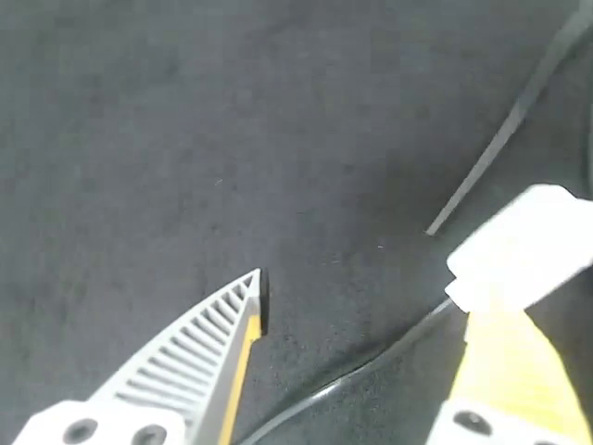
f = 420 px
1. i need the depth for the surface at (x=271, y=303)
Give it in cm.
19.0 cm
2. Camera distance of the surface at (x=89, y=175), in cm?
19.8 cm
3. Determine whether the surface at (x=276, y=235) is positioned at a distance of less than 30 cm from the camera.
yes
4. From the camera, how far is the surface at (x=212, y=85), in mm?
185 mm
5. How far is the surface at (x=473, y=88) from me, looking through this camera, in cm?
16.9 cm
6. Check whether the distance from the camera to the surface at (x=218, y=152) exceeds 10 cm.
yes
